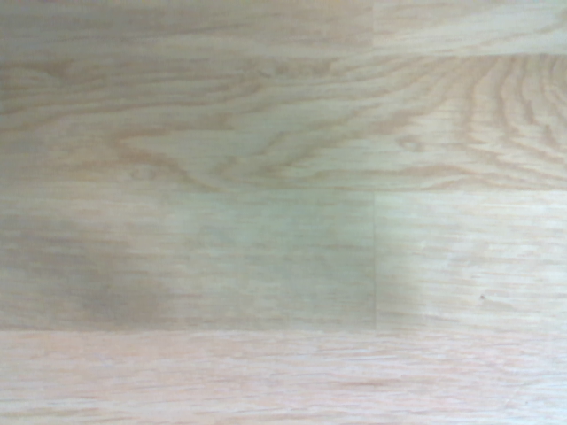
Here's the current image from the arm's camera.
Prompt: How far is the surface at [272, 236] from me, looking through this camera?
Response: About 19.8cm

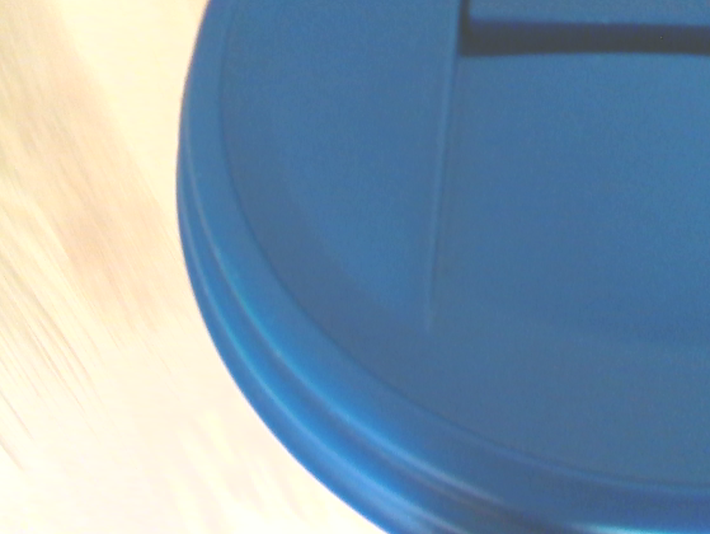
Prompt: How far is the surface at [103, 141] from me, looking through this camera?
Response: About 32.1cm

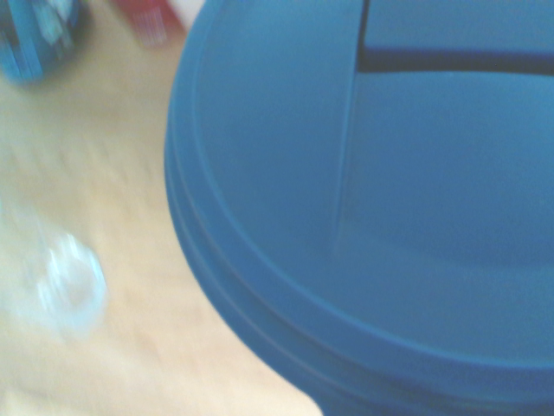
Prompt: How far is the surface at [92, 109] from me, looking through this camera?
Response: About 57.5cm

